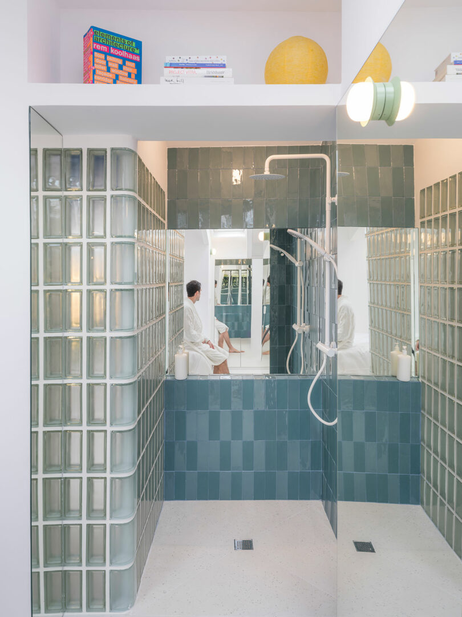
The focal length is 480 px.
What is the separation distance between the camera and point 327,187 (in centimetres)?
267

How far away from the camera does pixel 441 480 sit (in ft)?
3.32

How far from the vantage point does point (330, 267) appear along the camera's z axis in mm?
2666

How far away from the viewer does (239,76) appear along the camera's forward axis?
2156 mm

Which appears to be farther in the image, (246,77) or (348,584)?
(246,77)

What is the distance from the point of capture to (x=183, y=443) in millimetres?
3172

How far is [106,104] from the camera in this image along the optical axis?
176 centimetres

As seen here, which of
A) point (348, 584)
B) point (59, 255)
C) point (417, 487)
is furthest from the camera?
point (59, 255)

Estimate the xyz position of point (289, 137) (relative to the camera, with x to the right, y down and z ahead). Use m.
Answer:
(0.27, -0.77, 2.17)

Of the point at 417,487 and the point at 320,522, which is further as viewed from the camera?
the point at 320,522

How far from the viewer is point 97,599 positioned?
2088 mm

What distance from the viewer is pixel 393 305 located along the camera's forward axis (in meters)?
1.28

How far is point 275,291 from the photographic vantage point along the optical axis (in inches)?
128

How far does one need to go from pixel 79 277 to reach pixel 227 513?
5.98 ft

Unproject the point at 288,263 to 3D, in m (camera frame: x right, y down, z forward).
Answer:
(0.39, -0.30, 3.22)

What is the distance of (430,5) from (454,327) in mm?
630

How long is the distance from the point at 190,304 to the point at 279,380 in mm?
786

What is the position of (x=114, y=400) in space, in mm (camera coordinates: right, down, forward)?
(-513, 407, 2111)

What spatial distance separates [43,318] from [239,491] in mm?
1872

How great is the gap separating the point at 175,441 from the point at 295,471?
2.72 feet

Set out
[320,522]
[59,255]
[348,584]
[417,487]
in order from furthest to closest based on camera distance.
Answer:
1. [320,522]
2. [59,255]
3. [348,584]
4. [417,487]

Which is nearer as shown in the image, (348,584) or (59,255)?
(348,584)

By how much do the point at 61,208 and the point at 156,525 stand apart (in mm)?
1939
